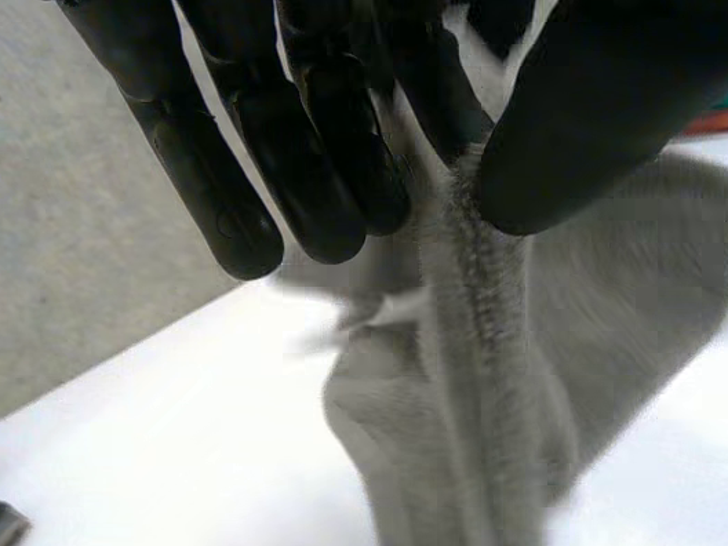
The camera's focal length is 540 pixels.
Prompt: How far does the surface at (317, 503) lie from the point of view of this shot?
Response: 0.315 m

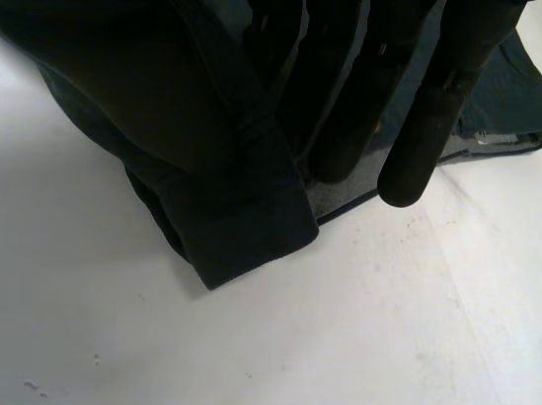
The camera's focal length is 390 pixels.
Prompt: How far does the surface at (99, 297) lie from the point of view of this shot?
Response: 0.134 m

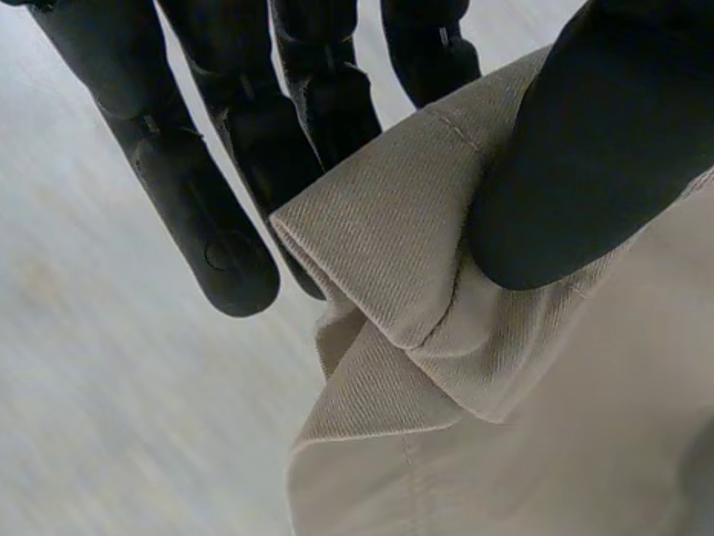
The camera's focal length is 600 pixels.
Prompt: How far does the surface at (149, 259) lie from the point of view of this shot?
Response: 0.546 m

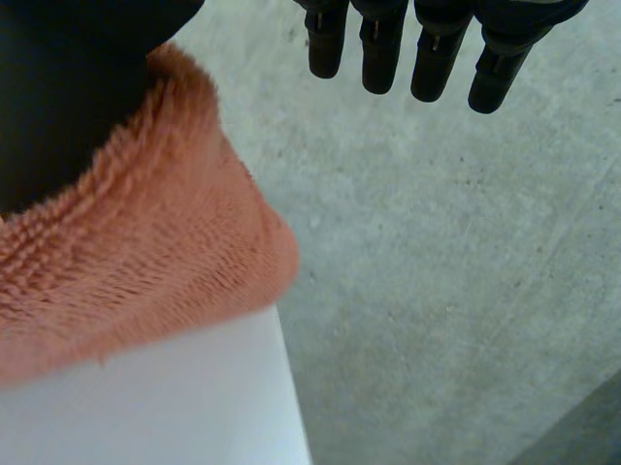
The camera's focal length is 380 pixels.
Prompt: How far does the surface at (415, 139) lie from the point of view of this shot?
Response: 0.551 m

